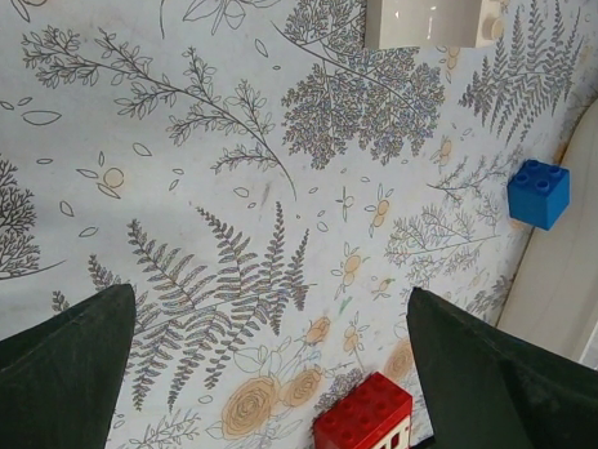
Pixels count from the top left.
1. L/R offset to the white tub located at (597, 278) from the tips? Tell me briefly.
252 millimetres to the right, more or less.
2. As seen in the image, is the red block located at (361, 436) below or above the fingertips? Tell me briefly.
The red block located at (361, 436) appears below the fingertips in the image.
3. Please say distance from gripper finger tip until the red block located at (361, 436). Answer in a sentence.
I'd put it at 207 millimetres.
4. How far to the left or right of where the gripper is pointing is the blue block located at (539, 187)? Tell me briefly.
Close to 194 millimetres to the right.
